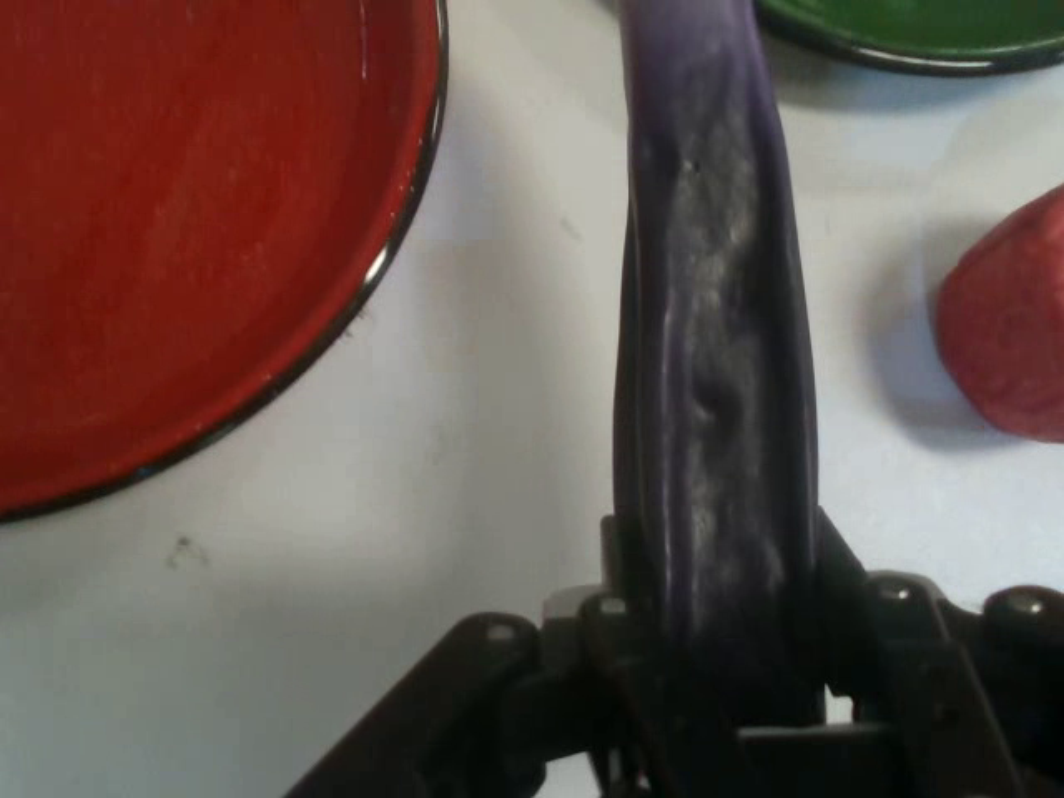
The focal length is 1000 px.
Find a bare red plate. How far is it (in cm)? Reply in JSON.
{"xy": [216, 162], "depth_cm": 27.8}
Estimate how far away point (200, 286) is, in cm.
27.2
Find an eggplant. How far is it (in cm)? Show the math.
Location: (715, 411)
Edge pixels: (619, 364), (810, 359)
Size in the image = √((810 - 619)² + (364 - 359)²) = 191 px
True size ≈ 3.1 cm
Depth = focal length × true size / size in the image = 1000 × 3.1 / 191 = 16.2 cm
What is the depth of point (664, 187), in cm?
16.4
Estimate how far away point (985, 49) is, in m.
0.277
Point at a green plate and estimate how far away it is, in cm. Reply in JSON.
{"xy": [933, 37], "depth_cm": 28.6}
